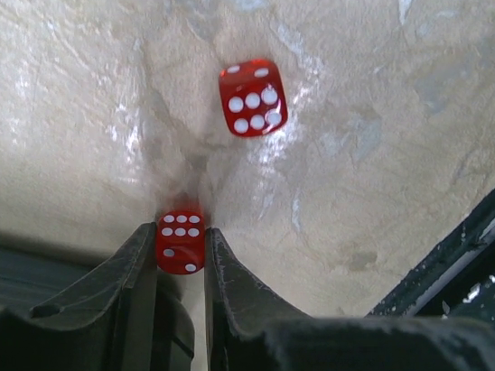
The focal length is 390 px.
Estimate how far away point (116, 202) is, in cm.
15.2
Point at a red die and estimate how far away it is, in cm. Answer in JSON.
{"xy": [254, 104], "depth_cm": 10.7}
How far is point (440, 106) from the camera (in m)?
0.125
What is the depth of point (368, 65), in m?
0.118
